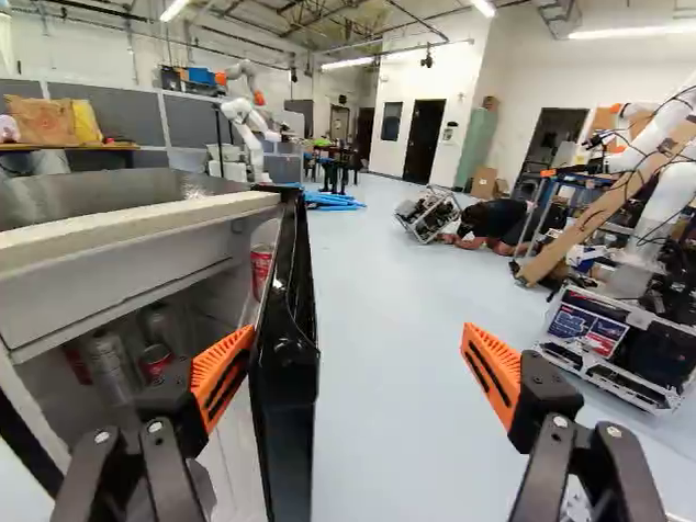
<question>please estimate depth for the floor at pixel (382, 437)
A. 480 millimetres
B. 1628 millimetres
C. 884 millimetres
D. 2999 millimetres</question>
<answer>C</answer>
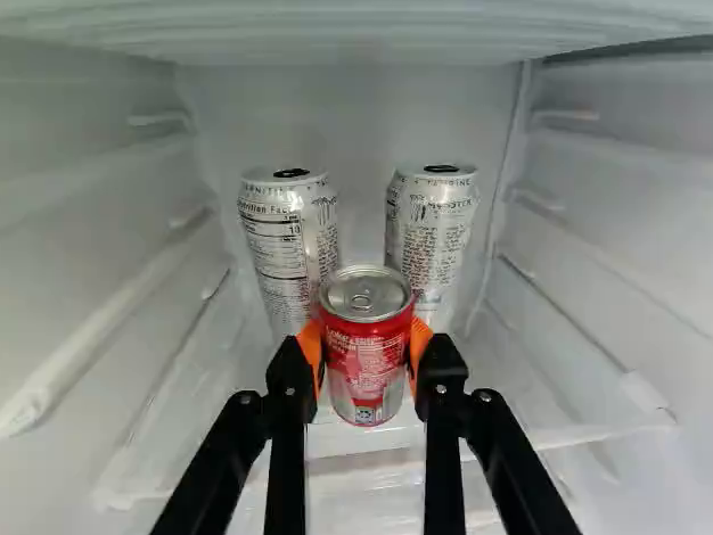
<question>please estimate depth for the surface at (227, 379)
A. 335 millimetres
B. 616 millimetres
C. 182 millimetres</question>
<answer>A</answer>
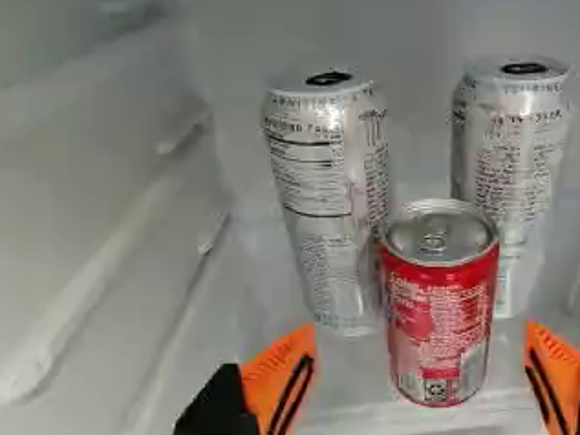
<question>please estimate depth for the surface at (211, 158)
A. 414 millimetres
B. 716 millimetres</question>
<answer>A</answer>
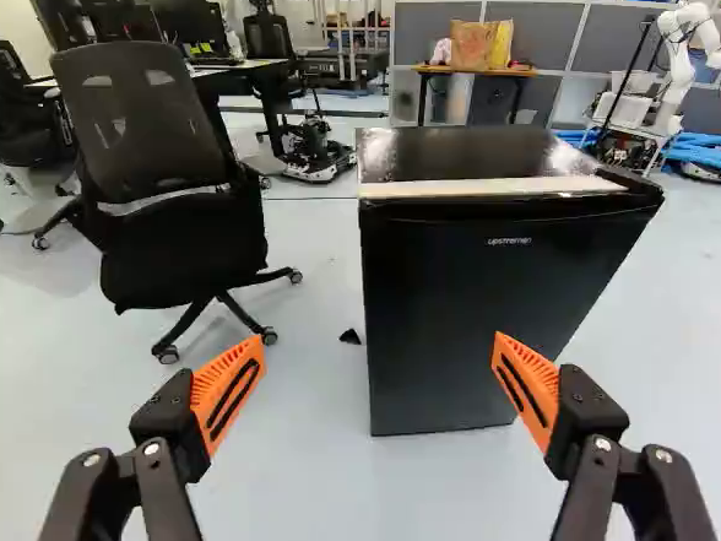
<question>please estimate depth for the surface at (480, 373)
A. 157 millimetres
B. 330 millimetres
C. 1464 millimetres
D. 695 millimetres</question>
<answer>D</answer>
